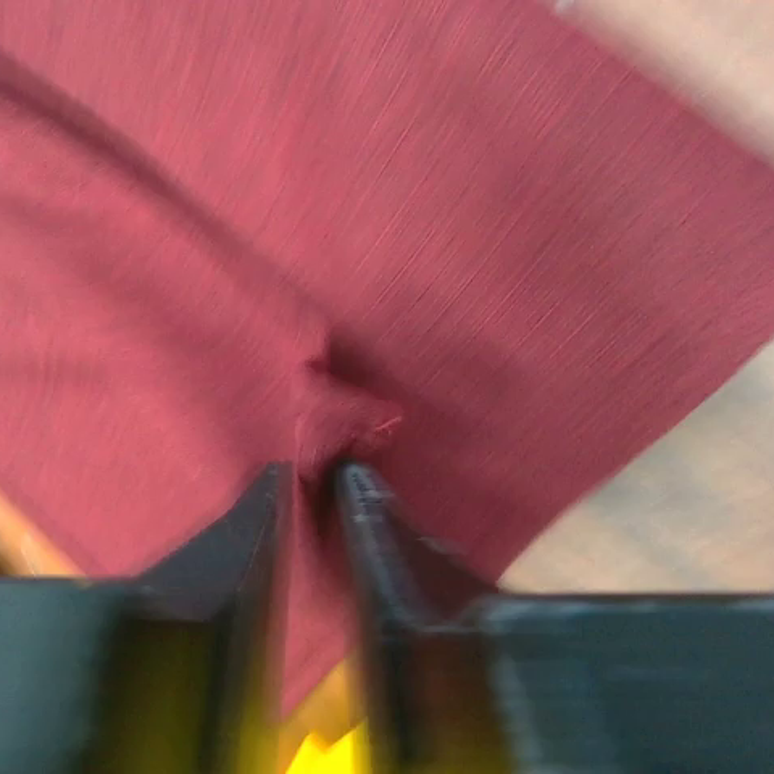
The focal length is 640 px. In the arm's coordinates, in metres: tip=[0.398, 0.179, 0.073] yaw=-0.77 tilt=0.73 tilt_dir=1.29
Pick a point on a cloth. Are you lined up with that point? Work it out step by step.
Cloth: pixel (160, 249)
Going straight down, the gripper lands at: (354, 437)
Offset right in the picture ~ -0.078 m
Offset up in the picture ~ 0.050 m
Picture right, in the arm's axes = (cos(yaw), sin(yaw)) = (cos(-0.77), sin(-0.77)) = (0.718, -0.696)
Picture up, in the arm's axes = (-sin(yaw), cos(yaw)) = (0.696, 0.718)
Move = offset right * picture right + offset up * picture up = -0.078 * (0.718, -0.696) + 0.050 * (0.696, 0.718) = (-0.021, 0.090) m
Target = tip + move = (0.398, 0.179) + (-0.021, 0.090) = (0.377, 0.269) m
Distance to move = sqrt((-0.021)**2 + 0.090**2) = 0.092 m
Lined up (within 0.02 m)? 0.092 >= 0.02, so no
